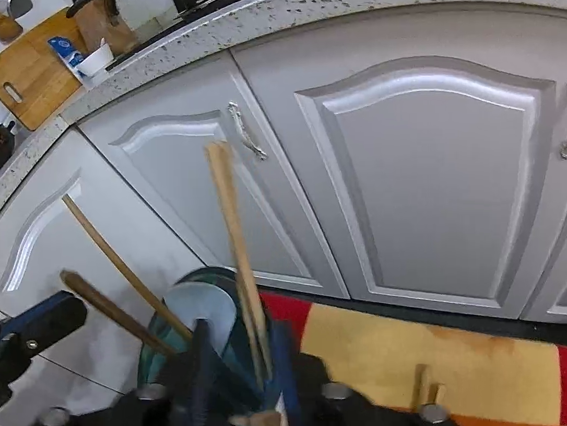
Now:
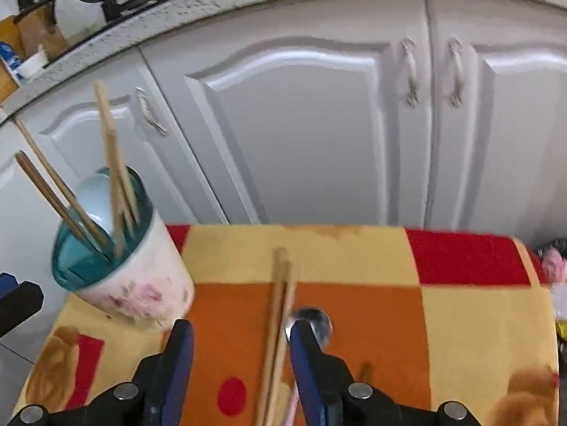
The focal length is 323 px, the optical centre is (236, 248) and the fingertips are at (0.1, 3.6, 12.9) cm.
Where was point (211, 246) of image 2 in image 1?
[338, 343]
